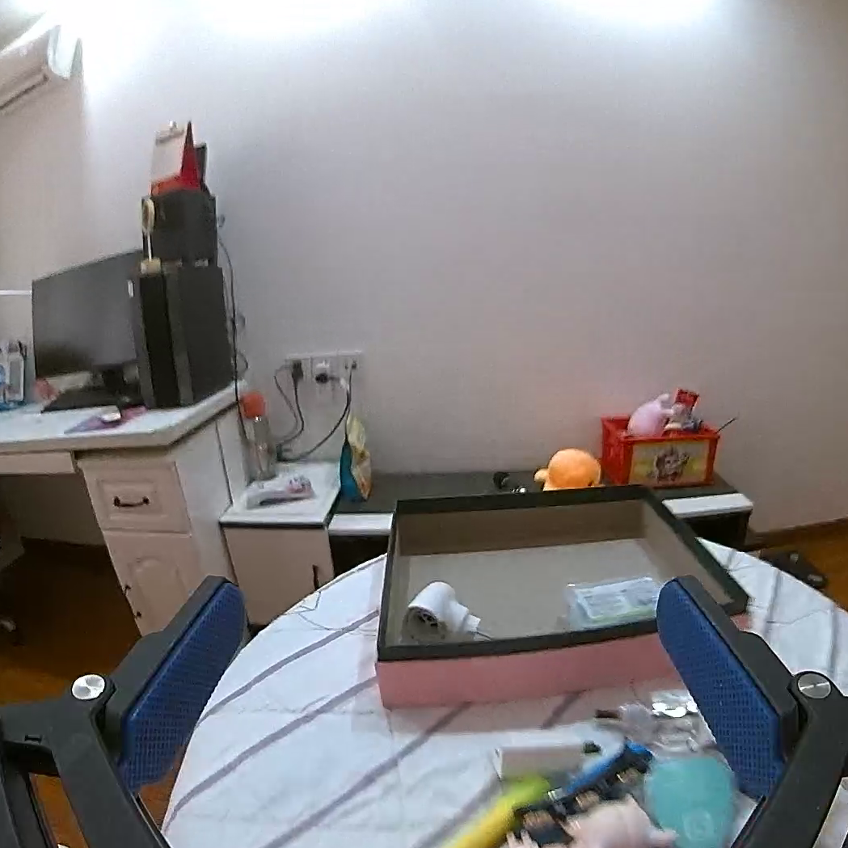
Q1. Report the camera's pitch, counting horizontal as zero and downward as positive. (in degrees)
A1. About 17°.

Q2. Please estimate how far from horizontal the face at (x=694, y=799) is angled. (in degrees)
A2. About 5°.

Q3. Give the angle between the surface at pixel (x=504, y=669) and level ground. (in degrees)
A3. About 86°.

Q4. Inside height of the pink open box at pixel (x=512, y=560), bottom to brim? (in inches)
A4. About 2.0 inches.

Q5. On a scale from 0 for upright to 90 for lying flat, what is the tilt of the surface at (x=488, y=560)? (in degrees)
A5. About 87°.

